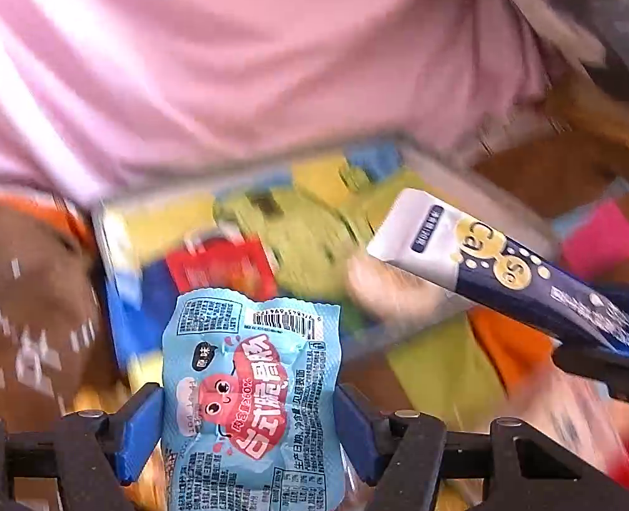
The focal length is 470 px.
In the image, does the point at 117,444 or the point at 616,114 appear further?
the point at 616,114

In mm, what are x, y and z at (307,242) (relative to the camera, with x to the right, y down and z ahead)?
(-6, -11, 401)

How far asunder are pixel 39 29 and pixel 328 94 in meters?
0.294

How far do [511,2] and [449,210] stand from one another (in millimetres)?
515

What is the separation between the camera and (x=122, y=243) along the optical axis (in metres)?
0.378

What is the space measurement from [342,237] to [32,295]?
0.845ft

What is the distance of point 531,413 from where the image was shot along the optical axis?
26.4 cm

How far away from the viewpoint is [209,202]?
0.441 meters

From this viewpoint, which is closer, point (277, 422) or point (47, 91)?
point (277, 422)

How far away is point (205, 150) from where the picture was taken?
42.8 centimetres

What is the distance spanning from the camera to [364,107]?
0.496m

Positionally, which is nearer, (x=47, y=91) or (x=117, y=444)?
(x=117, y=444)

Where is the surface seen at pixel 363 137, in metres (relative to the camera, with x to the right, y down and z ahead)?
(0.056, -0.130, 0.506)

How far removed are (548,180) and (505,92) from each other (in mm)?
183

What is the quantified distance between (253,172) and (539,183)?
0.294 m

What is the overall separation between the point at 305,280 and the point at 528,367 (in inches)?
7.20

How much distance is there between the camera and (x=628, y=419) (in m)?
0.274

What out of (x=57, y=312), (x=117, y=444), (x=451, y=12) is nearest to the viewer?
(x=117, y=444)

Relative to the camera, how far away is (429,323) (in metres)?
0.300

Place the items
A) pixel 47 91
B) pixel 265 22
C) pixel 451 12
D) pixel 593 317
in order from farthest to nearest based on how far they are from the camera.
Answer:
pixel 451 12
pixel 265 22
pixel 47 91
pixel 593 317

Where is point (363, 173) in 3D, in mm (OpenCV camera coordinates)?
(53, -87, 495)

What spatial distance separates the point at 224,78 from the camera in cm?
42.2

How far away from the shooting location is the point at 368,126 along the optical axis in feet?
1.656
